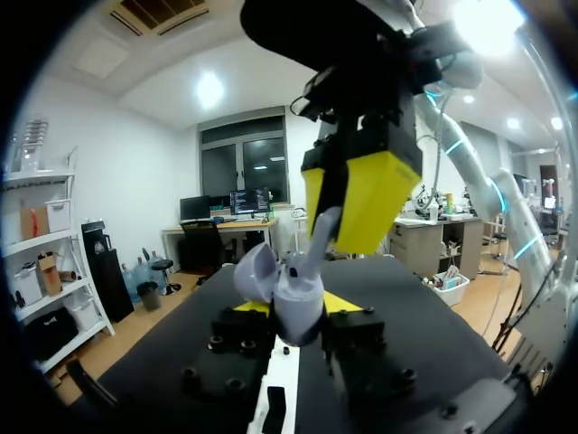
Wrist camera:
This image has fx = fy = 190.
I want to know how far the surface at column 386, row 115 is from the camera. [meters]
Approximately 0.06 meters
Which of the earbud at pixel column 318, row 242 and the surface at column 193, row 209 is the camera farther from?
The surface at column 193, row 209
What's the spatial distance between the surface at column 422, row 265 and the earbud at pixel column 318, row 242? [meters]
Approximately 1.65 meters
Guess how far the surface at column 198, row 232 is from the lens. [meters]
Approximately 1.78 meters
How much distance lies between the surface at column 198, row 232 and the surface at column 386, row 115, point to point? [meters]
Approximately 2.03 meters
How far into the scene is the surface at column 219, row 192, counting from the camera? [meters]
Approximately 3.13 meters
